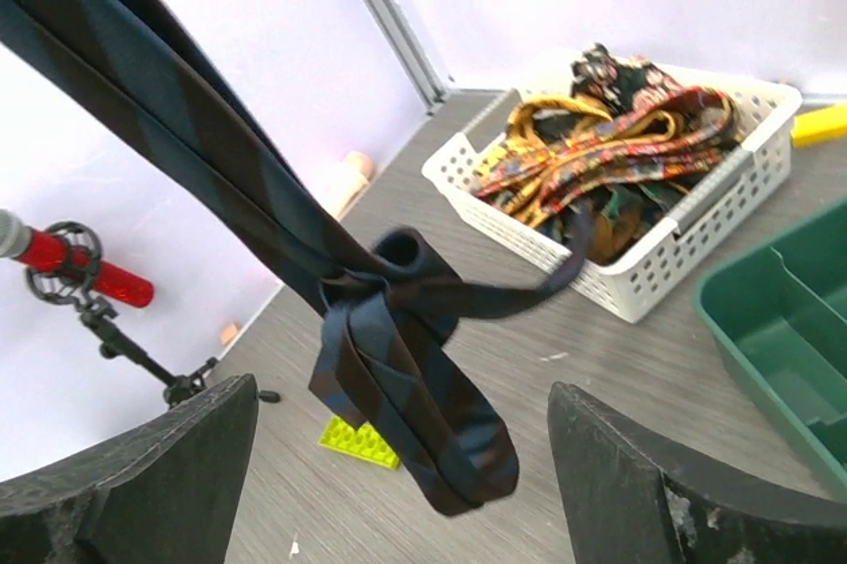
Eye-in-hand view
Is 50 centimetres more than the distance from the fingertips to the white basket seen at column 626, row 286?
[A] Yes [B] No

A

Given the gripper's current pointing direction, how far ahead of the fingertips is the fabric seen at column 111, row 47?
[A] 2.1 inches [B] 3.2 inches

A

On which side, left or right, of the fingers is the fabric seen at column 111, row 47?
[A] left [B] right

A

